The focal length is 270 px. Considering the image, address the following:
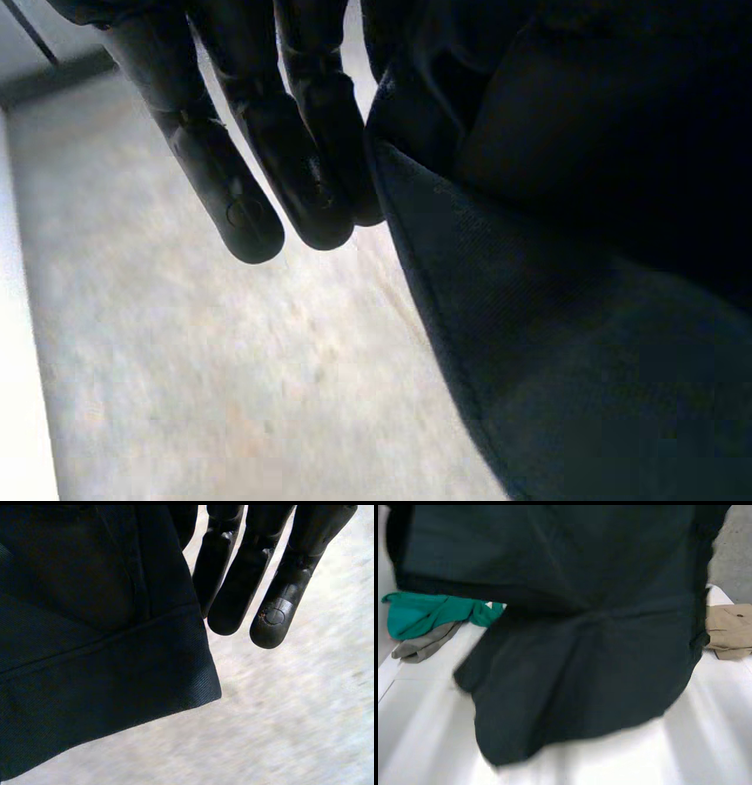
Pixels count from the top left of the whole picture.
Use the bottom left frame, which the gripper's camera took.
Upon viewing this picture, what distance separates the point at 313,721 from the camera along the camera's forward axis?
0.648m

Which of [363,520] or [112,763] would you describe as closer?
[112,763]

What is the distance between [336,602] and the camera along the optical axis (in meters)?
0.711

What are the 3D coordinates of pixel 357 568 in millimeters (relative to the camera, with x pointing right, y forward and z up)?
(469, 730, 211)

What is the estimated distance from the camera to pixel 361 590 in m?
0.717

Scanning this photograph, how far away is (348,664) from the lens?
67.8 centimetres

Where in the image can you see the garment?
(72, 616)

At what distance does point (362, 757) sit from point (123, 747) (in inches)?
22.28

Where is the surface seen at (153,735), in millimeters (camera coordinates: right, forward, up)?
(-81, 646, -218)

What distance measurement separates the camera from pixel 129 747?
0.642m

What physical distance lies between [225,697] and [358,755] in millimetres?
339

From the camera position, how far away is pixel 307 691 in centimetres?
66.4

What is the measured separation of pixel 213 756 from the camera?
0.635 m

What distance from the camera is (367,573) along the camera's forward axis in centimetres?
72.7

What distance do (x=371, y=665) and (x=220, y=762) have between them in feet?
1.483

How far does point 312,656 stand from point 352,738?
8.43 inches
